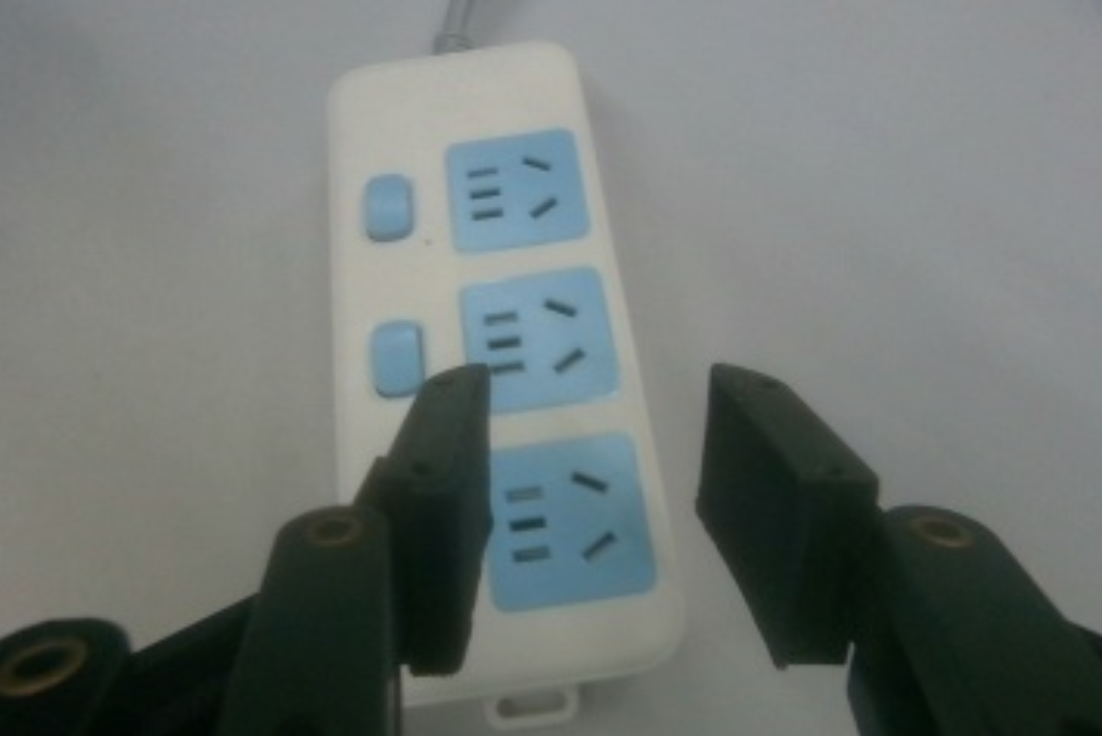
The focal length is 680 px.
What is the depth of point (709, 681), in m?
0.159
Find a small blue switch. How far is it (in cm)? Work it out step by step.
Position in the image: (395, 336)
Endpoints: (370, 358), (423, 358)
Apparent size = 423 - 370 = 53 px
Physical size ≈ 1.3 cm
Depth = focal length × physical size / apparent size = 680 × 1.3 / 53 = 16.7 cm
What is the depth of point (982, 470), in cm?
17.4
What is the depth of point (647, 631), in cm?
13.5
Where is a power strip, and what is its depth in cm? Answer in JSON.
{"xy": [473, 268], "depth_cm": 16.6}
